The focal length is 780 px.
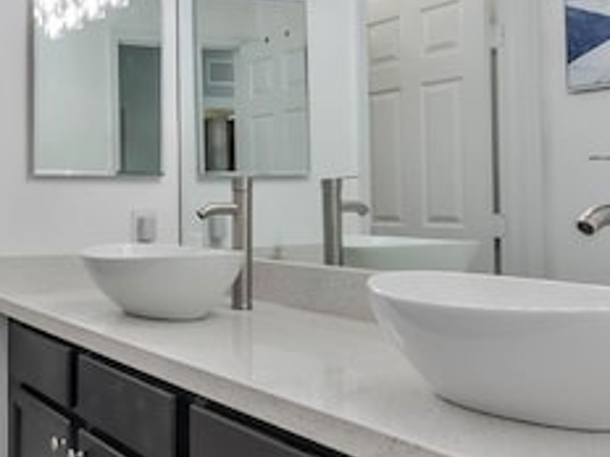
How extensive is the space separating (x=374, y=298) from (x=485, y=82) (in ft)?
2.49

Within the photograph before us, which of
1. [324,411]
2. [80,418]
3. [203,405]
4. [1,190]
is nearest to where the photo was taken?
[324,411]

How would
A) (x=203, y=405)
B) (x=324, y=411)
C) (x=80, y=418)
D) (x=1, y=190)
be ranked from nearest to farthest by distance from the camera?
(x=324, y=411) < (x=203, y=405) < (x=80, y=418) < (x=1, y=190)

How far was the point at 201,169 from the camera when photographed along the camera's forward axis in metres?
2.31

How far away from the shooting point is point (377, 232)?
1828 mm

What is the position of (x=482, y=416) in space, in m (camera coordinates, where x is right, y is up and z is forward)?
(0.19, -0.21, 0.98)

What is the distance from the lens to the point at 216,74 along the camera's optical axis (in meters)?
2.26

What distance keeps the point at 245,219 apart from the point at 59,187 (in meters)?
0.56

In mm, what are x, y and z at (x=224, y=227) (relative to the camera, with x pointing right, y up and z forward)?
(-243, 4, 2281)

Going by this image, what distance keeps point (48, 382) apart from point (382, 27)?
1083 mm

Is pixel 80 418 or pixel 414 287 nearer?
pixel 414 287

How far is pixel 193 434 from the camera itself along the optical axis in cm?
122

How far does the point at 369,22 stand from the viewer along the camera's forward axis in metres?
1.80

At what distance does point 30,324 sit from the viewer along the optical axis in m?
1.78

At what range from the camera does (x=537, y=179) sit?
153cm

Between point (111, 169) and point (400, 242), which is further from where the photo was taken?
point (111, 169)

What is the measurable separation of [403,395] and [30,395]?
110 cm

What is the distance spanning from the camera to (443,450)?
2.76 feet

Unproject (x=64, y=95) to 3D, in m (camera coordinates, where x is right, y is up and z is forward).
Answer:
(-0.66, 0.37, 2.06)

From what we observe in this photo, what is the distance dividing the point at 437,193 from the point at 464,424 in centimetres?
82

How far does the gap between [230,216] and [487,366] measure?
4.15 ft

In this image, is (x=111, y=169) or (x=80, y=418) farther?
(x=111, y=169)

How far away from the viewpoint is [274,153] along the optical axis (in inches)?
83.1
